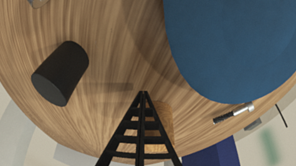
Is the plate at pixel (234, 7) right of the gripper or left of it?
right

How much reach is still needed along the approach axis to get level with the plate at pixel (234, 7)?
0.5 centimetres

